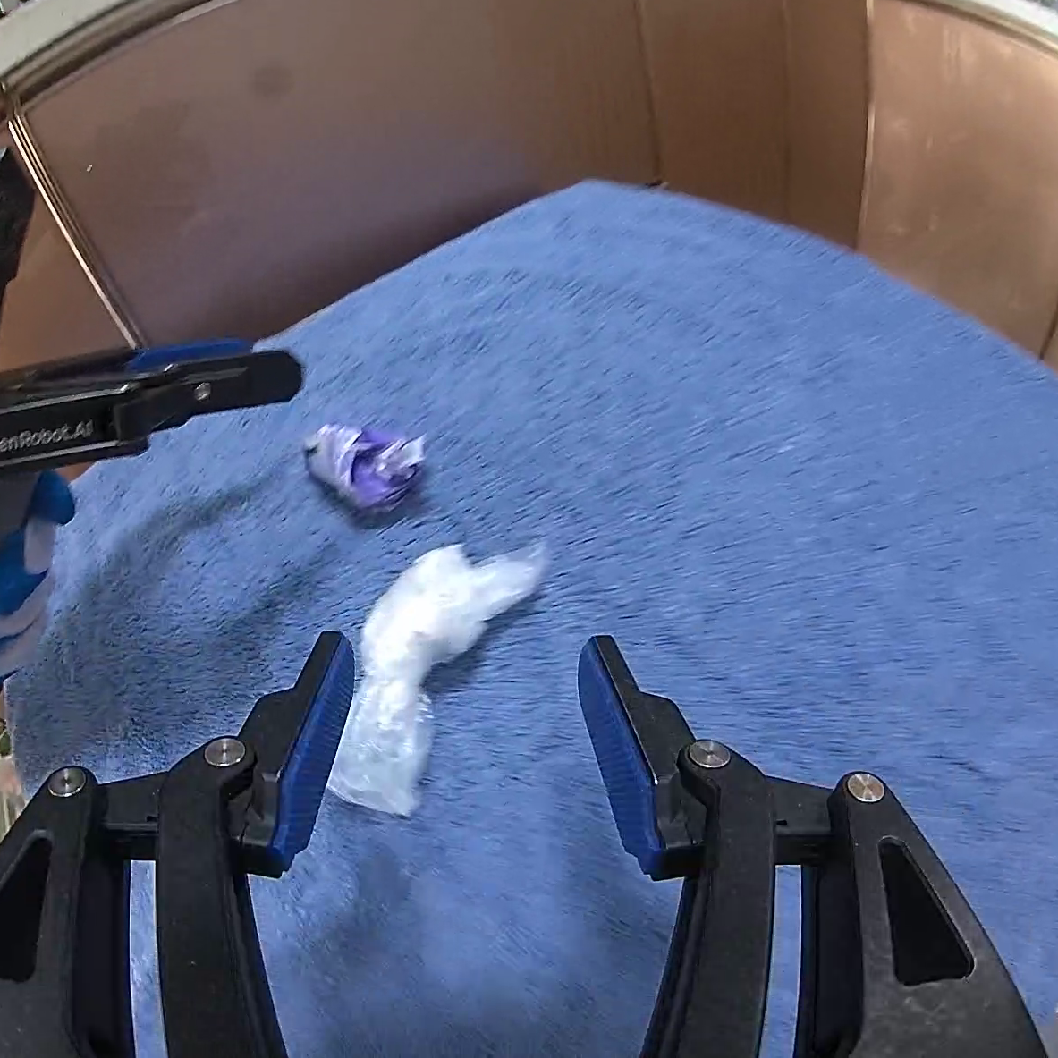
Which side edge of the image, left or right, would the towel at (767, 451) reach if pushed sideways along the longest route out?

left

If the photo were mistakenly rotated 180 degrees and then flipped left-to-right, which side of centre would the purple wrapper at (369, 464) be on, right or left?

left

